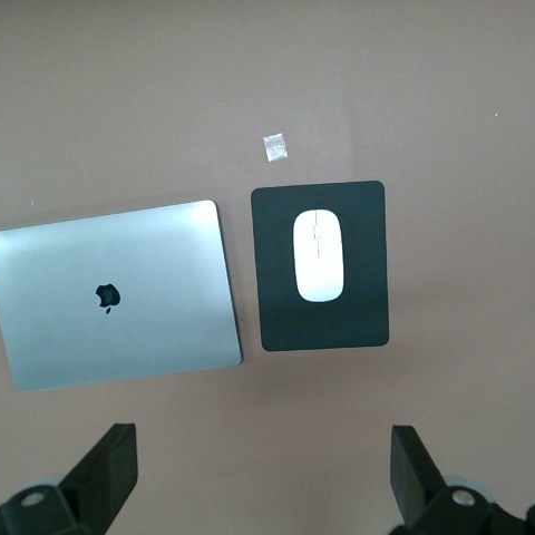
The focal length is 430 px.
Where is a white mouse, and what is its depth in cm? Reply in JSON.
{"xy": [317, 227], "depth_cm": 52.9}
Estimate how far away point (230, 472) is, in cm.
58.1
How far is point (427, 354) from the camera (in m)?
0.550
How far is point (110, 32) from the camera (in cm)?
50.8
